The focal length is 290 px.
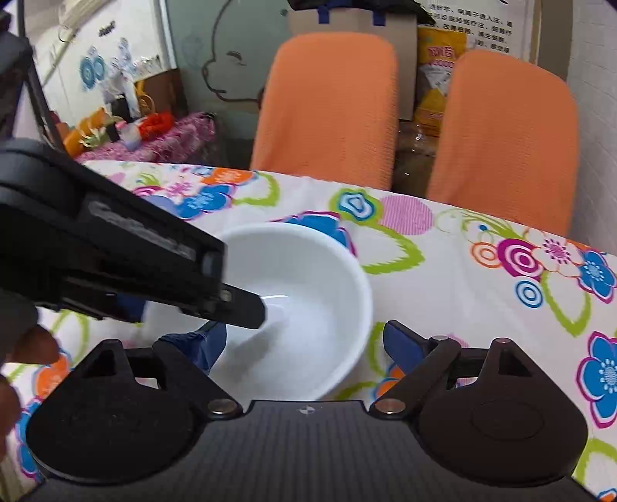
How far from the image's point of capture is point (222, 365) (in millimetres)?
161

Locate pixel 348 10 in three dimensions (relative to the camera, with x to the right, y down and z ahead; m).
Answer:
(0.119, -0.762, 0.661)

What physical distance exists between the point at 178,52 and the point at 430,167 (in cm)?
143.4

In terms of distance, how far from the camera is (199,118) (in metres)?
1.270

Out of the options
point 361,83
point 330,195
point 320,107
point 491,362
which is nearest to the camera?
point 491,362

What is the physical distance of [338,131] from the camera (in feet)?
2.106

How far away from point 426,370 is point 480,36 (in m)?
1.144

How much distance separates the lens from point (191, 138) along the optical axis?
3.950 ft

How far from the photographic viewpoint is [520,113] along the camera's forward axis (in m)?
0.460

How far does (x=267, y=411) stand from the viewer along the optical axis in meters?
0.054

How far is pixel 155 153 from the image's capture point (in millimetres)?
1060

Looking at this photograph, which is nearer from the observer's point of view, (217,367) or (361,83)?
(217,367)

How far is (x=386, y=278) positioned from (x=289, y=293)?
2.78 inches

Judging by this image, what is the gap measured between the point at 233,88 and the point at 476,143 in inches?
47.46

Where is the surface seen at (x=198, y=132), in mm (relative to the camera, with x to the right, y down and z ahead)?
(-537, -577, 1228)

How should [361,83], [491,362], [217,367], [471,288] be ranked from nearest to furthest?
[491,362] < [217,367] < [471,288] < [361,83]

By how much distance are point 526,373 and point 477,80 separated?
660mm

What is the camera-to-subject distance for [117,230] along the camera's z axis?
0.200 feet

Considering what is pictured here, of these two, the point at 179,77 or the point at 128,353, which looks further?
the point at 179,77

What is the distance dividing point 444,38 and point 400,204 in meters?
0.887

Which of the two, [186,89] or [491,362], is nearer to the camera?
[491,362]

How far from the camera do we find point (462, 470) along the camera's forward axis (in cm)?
3.4

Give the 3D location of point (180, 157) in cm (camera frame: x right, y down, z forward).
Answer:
(-59.6, -43.8, 117.9)
